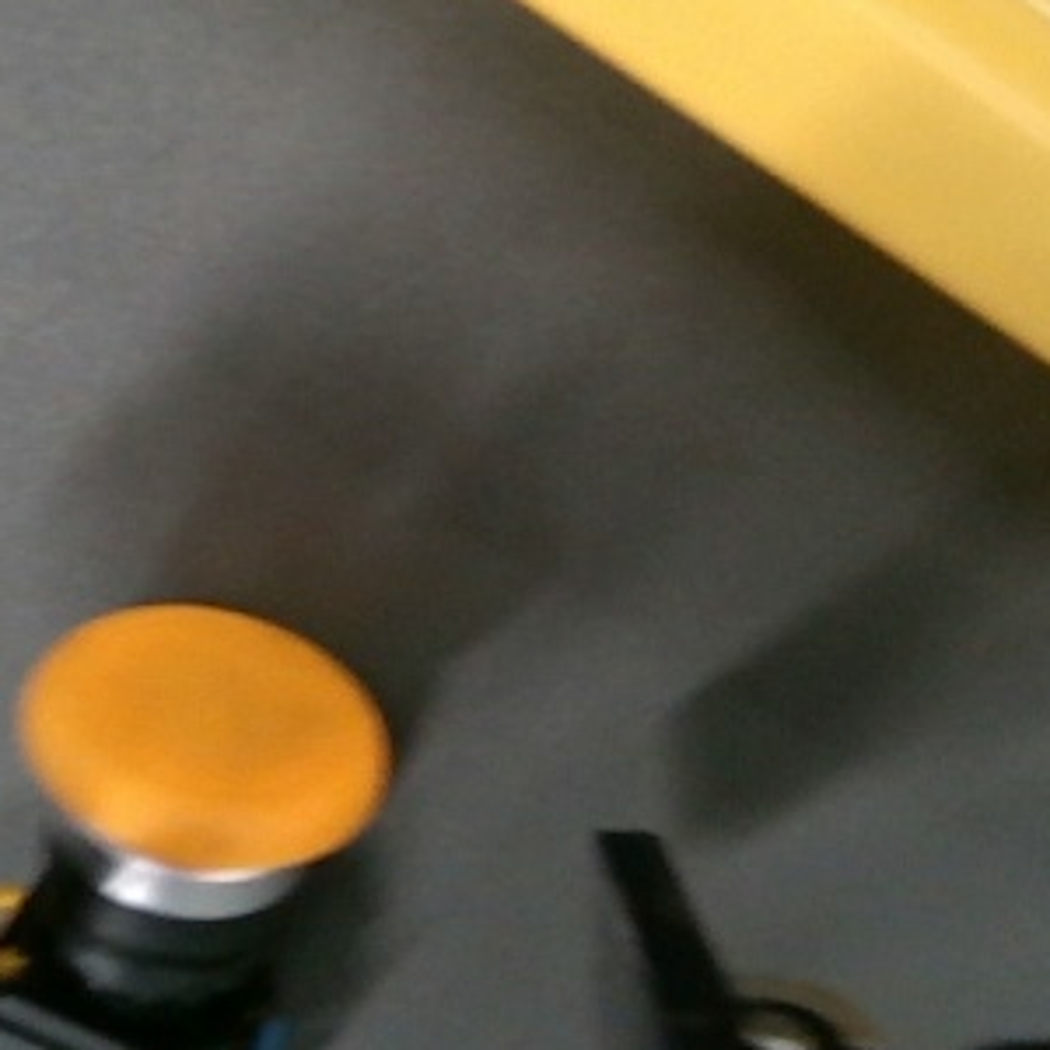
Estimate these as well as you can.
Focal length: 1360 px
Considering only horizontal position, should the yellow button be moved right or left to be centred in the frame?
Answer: right
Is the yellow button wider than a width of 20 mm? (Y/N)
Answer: Y
